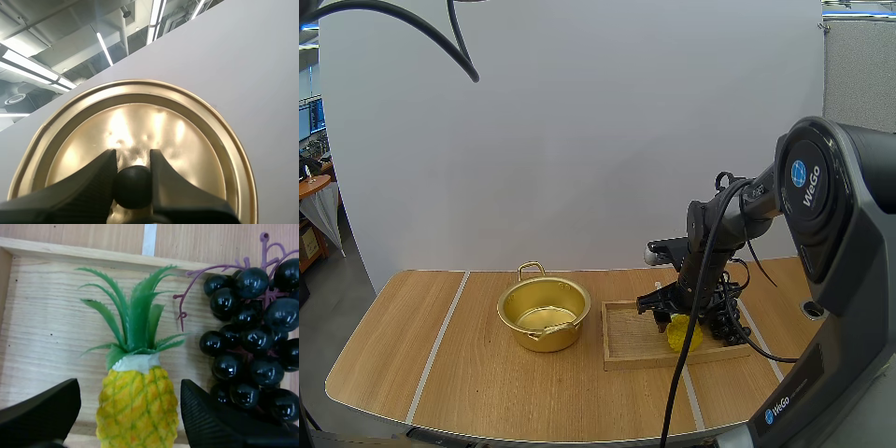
Distance (the grapes at (252, 341), the pineapple at (137, 411))	9 cm
extra depth of the wooden tray at (42, 317) over the grapes at (252, 341)	4 cm
the surface at (9, 400) vs the pineapple at (137, 411) nearer camera	the pineapple at (137, 411)
nearer the camera, the surface at (186, 272) or the surface at (167, 421)	the surface at (167, 421)
excess range of the surface at (161, 290) relative to the surface at (58, 406)	8 cm
camera proximity the surface at (75, 425) vs the surface at (275, 402)	the surface at (275, 402)
